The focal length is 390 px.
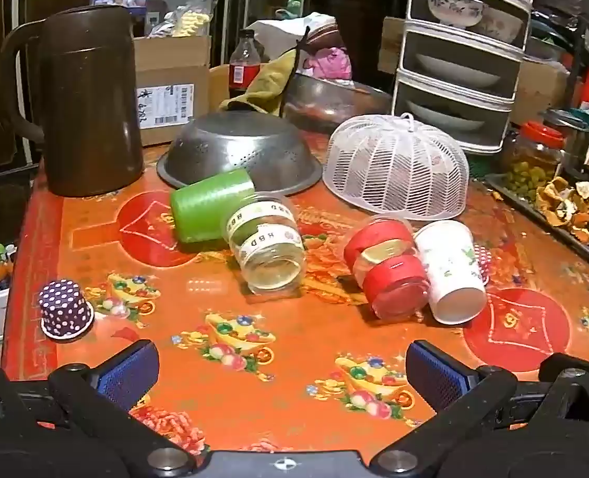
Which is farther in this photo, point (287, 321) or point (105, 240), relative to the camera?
point (105, 240)

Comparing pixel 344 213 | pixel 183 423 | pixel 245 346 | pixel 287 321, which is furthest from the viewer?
pixel 344 213

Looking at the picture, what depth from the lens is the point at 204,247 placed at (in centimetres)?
40.2

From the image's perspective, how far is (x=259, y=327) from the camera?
0.314 meters

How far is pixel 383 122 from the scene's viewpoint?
534 millimetres

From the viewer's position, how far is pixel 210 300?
1.100 feet

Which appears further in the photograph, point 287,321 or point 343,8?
point 343,8

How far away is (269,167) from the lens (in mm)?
514

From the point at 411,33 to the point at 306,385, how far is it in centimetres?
61.2

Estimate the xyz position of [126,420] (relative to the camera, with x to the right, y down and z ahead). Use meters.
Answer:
(-0.035, 0.037, 0.069)

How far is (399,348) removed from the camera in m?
0.311

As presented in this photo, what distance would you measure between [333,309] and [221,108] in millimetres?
424

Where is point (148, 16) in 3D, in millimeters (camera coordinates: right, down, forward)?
(-378, -591, 849)

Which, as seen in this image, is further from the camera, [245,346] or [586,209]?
[586,209]

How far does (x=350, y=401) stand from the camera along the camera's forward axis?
0.262 meters

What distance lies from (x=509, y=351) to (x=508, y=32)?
1.814 ft

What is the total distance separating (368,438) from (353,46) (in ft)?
4.613

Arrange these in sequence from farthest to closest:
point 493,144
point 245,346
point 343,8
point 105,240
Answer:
1. point 343,8
2. point 493,144
3. point 105,240
4. point 245,346

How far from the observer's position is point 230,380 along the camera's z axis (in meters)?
0.267

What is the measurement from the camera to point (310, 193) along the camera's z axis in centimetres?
53.2

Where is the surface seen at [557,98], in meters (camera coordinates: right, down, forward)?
(0.702, -0.381, 0.813)

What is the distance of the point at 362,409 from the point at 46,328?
0.258m

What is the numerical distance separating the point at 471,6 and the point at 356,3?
2.889 feet
